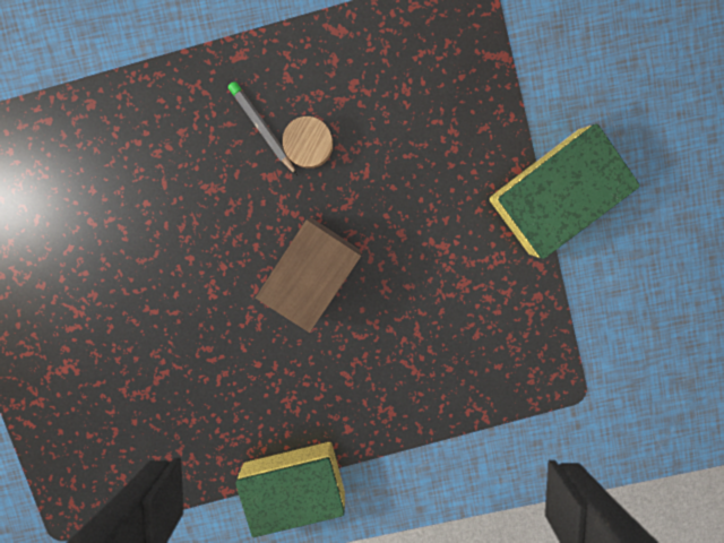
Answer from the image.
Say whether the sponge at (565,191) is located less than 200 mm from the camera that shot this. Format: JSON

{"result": false}

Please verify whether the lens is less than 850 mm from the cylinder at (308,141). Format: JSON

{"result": true}

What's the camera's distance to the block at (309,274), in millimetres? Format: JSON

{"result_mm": 416}

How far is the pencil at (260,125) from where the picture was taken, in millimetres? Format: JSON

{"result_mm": 443}

